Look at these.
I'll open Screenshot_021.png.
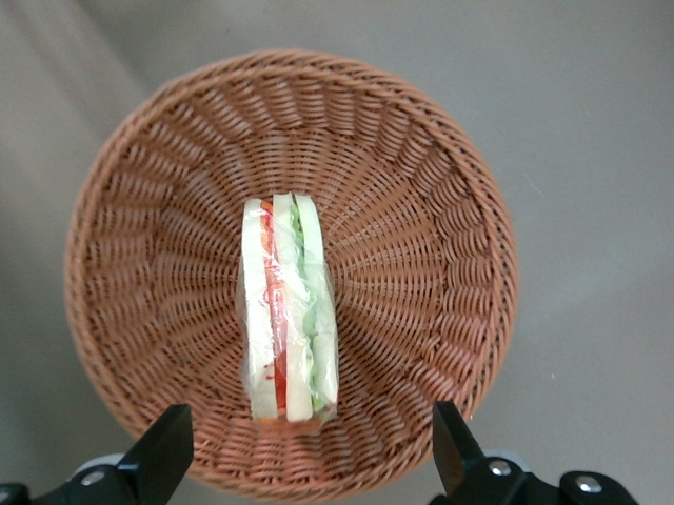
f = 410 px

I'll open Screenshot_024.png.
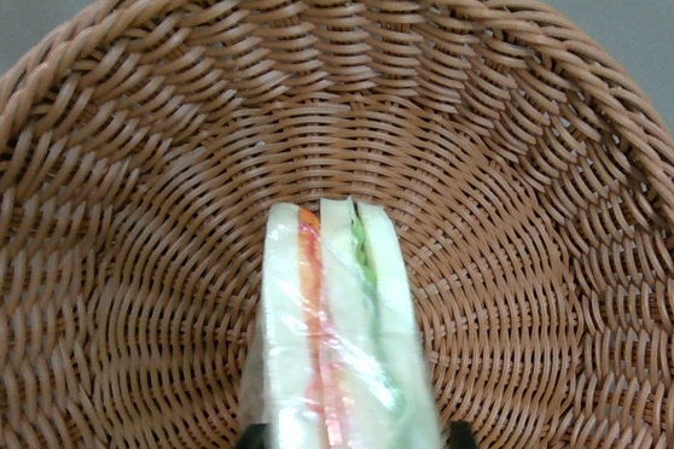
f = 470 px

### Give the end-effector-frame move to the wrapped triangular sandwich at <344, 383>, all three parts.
left by 0.1 inches, then up by 0.9 inches, then back by 0.8 inches

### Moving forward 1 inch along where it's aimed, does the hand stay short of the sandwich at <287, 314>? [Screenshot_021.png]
yes

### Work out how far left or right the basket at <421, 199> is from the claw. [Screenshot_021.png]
right by 2.8 inches

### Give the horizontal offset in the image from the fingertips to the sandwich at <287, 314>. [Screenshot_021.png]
left by 0.6 inches

